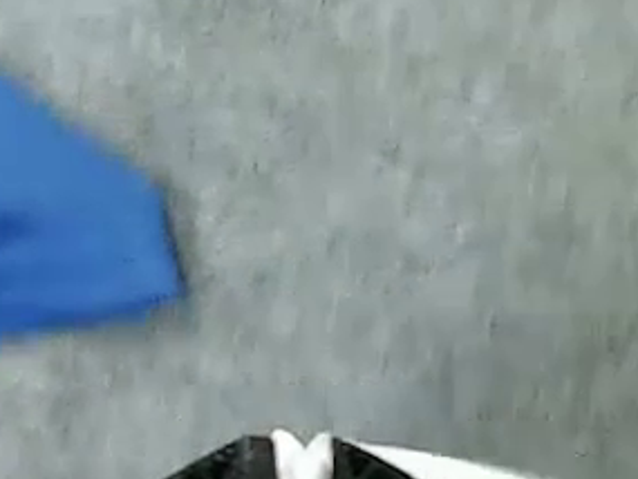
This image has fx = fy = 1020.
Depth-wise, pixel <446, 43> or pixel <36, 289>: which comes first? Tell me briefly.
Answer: Pixel <36, 289>, it seems.
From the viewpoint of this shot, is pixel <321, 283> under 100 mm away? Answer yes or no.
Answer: no
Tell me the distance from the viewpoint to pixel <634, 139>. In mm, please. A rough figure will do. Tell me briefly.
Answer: Estimated at 246 mm.
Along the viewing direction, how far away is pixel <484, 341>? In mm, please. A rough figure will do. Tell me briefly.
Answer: Roughly 241 mm from the viewpoint.
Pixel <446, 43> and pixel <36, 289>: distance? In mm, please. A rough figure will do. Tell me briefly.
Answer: Around 112 mm.
